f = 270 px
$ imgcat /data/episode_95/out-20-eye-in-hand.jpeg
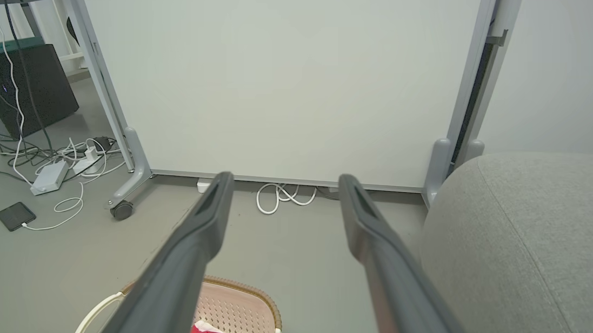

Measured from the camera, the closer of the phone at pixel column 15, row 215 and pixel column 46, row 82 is the phone at pixel column 15, row 215.
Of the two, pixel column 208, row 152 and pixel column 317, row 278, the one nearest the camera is pixel column 317, row 278.
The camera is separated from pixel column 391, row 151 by 75 centimetres.
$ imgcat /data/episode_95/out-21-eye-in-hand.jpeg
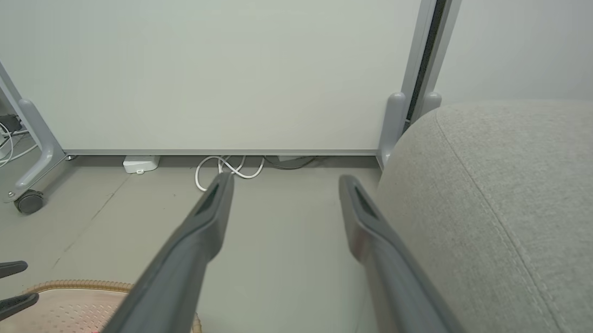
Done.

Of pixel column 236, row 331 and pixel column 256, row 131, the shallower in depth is pixel column 236, row 331.
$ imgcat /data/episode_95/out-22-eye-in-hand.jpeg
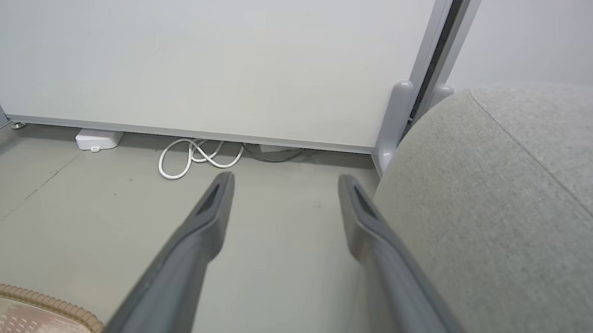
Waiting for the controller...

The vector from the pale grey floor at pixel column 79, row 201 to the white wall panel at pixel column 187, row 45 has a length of 39 centimetres.
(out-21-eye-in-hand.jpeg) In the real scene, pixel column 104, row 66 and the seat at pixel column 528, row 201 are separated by 79 centimetres, point to point.
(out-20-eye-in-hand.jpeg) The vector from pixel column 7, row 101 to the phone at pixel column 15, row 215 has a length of 87 centimetres.
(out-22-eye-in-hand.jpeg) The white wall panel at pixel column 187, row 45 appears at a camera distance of 50 centimetres.
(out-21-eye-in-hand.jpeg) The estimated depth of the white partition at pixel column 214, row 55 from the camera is 58 centimetres.
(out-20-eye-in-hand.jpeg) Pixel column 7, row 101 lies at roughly 129 centimetres from the camera.
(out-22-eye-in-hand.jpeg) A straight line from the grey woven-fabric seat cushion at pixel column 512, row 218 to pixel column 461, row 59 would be 46 centimetres long.
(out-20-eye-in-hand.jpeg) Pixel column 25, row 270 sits 67 centimetres from the camera.
